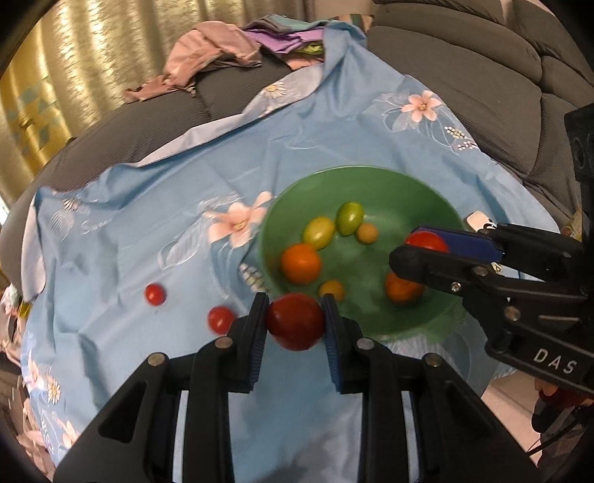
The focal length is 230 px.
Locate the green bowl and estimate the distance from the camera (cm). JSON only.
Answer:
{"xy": [371, 178], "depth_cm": 26.4}

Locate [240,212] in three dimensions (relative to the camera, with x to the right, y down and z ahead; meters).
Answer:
(-0.083, -0.044, 0.321)

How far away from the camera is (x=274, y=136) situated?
1.361ft

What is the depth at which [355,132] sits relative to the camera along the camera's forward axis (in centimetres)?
48.2

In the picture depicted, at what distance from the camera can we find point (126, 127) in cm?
36.5

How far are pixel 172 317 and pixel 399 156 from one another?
1.568ft

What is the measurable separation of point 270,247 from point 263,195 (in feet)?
0.377

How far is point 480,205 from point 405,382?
0.401 meters

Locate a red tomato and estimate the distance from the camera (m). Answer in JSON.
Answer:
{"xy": [296, 321], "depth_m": 0.098}

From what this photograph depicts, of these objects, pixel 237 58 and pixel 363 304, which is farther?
pixel 237 58

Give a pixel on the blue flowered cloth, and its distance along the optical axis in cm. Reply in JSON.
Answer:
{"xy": [130, 242], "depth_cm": 32.2}

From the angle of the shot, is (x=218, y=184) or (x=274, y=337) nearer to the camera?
(x=274, y=337)

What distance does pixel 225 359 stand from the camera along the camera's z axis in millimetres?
70

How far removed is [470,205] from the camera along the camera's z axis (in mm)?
313

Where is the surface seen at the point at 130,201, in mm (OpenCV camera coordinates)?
(-380, -93, 410)

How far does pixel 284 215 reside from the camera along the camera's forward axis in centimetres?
24.3

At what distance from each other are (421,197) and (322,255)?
0.139 m

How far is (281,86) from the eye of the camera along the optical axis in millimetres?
468

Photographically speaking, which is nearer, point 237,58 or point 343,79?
point 237,58

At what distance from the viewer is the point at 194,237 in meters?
0.284
